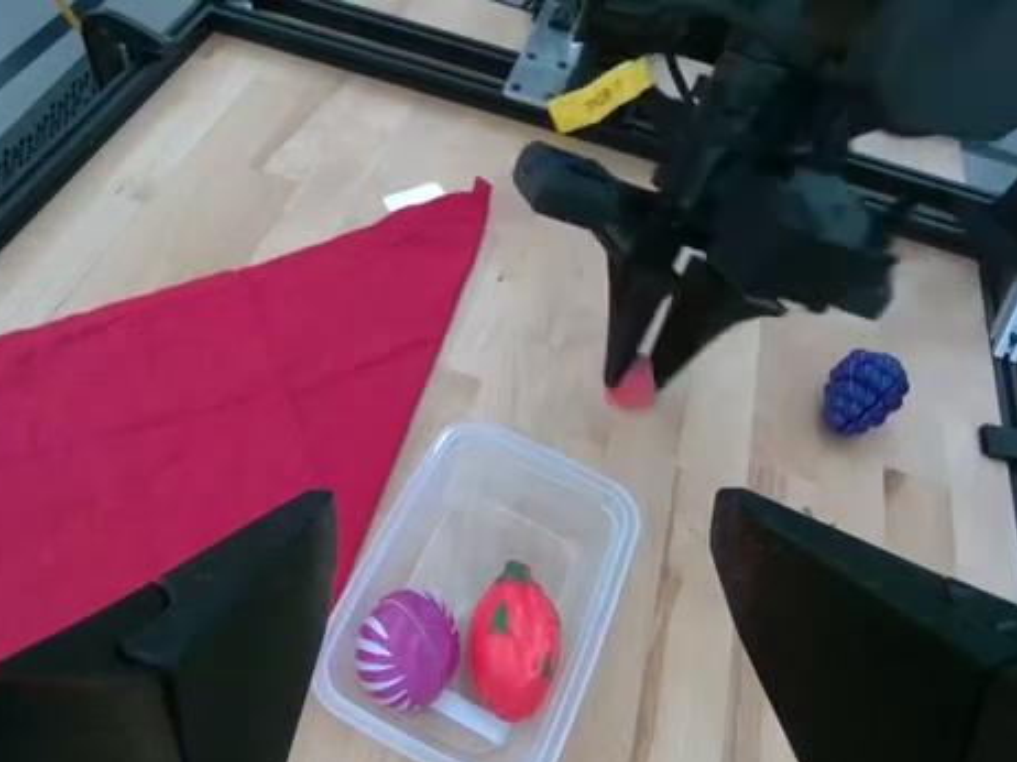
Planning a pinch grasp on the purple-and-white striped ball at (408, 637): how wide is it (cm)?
~5.0 cm
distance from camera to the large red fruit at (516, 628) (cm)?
~35.0 cm
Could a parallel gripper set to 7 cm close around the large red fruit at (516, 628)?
yes
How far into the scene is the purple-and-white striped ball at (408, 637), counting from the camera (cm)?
~34.1 cm
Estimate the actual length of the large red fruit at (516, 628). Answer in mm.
~75 mm
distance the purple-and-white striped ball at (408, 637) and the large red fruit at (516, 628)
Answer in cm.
~5.3 cm
